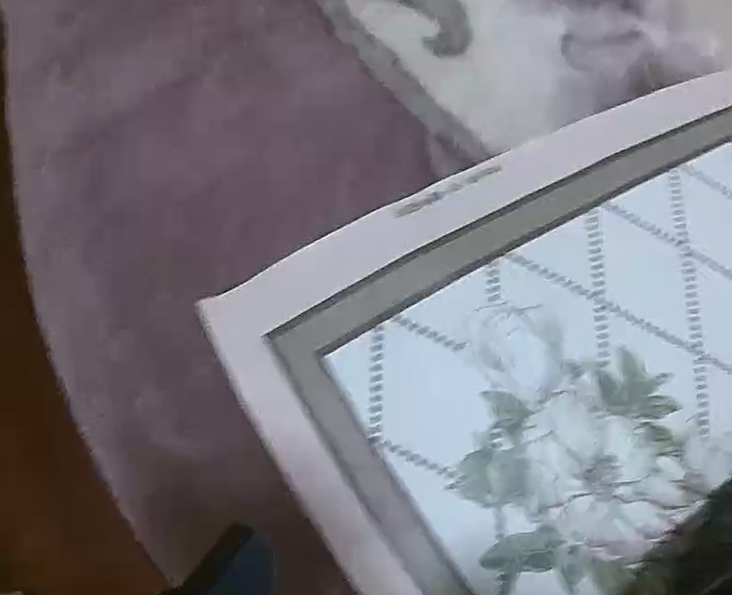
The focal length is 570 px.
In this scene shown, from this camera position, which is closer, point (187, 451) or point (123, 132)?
point (187, 451)

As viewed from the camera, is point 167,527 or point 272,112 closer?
point 167,527

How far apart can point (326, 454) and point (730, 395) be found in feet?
0.728

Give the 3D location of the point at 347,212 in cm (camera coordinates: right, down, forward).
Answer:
(-1.1, -4.6, 31.1)

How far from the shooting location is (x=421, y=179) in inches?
12.52

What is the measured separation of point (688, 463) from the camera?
25.6 centimetres

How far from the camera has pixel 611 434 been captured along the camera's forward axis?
26.2 cm

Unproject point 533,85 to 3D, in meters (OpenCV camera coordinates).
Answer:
(0.102, -0.141, 0.344)

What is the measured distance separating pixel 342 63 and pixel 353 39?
0.025 m

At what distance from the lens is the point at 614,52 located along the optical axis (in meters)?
0.357

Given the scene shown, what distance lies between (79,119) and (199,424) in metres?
0.229

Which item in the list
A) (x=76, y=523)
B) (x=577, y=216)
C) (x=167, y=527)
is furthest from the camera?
(x=76, y=523)

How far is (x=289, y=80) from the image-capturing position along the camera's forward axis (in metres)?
0.349

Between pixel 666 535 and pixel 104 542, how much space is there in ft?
2.456

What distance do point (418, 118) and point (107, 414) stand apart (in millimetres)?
242

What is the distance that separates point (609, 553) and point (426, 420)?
0.377 feet

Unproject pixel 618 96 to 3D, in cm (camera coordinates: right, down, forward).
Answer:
(16.1, -14.1, 34.1)

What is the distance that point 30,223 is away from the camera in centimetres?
32.0

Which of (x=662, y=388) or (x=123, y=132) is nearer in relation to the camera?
(x=662, y=388)

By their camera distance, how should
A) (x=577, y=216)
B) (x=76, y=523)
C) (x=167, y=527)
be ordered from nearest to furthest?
1. (x=167, y=527)
2. (x=577, y=216)
3. (x=76, y=523)

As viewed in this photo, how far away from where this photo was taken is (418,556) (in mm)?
248

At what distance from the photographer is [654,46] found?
362mm

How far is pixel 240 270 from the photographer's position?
30.1cm
